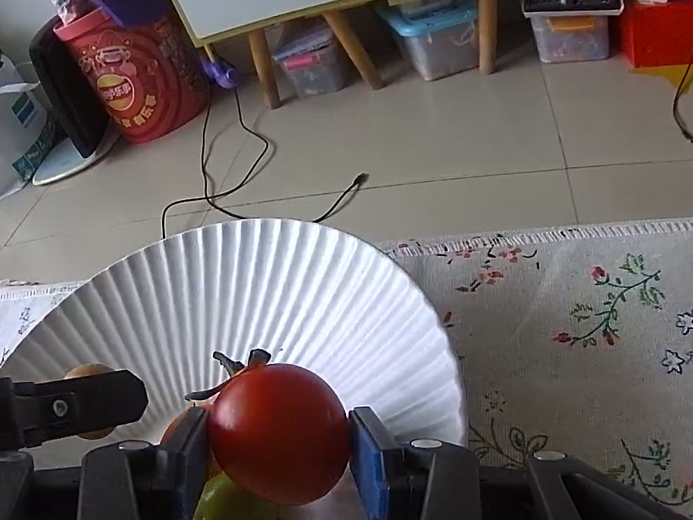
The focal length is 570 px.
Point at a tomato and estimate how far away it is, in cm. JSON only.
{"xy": [276, 422], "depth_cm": 12.5}
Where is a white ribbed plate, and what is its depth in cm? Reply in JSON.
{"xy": [314, 296], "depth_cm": 20.7}
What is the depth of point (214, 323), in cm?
23.2
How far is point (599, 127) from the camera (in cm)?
73.9
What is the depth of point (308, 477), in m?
0.125
